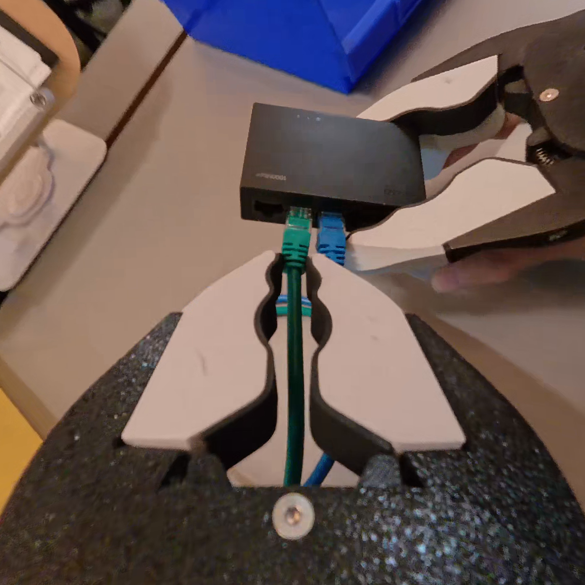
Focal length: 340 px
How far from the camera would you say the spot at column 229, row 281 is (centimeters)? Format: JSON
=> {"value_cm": 10.7}
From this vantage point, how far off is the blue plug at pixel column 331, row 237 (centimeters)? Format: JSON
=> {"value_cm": 14.7}
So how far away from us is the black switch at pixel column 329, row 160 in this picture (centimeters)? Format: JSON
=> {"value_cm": 15.4}
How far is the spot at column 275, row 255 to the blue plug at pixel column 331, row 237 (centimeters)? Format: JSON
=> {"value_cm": 3.7}
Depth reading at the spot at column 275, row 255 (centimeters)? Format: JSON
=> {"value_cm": 12.0}
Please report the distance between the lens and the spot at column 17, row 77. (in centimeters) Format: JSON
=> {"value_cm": 30.4}
